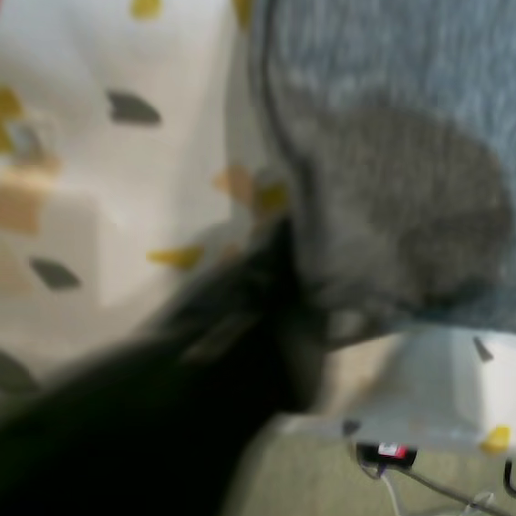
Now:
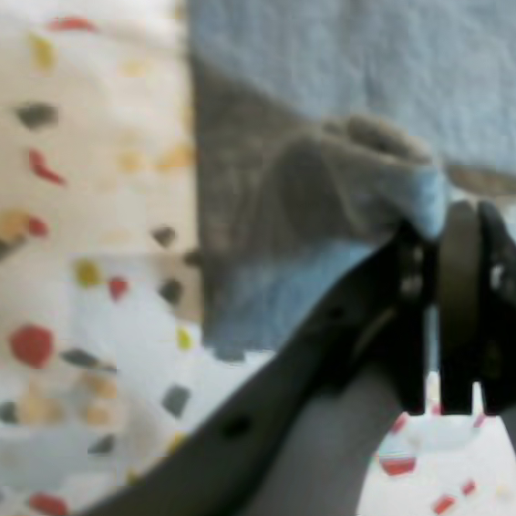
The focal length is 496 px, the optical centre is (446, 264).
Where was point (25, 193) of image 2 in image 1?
out of view
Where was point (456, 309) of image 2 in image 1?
moved
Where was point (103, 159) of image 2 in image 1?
out of view
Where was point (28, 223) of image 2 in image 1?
out of view
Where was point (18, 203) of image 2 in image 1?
out of view
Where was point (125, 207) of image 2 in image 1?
out of view
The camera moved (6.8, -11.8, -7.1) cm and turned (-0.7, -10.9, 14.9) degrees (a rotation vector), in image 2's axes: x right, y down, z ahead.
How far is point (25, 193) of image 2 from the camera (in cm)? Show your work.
Match in image 1: out of view, so can't triangulate
Depth ≈ 15.4 cm
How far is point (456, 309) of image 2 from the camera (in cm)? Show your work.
Match in image 1: it moved, so can't triangulate
Depth ≈ 9.6 cm
